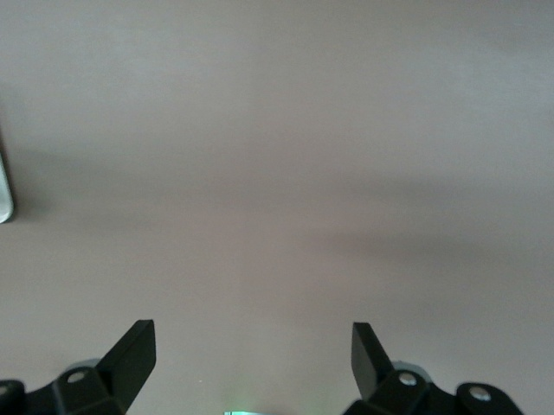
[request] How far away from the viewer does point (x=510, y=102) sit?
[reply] That's 48.1 centimeters.
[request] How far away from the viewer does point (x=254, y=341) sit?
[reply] That's 61.4 centimeters.
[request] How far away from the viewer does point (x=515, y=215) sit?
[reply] That's 53.1 centimeters.
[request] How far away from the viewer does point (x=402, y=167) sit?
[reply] That's 51.3 centimeters.
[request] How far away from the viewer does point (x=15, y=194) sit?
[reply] That's 54.2 centimeters.
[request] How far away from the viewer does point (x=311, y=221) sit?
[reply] That's 54.2 centimeters.
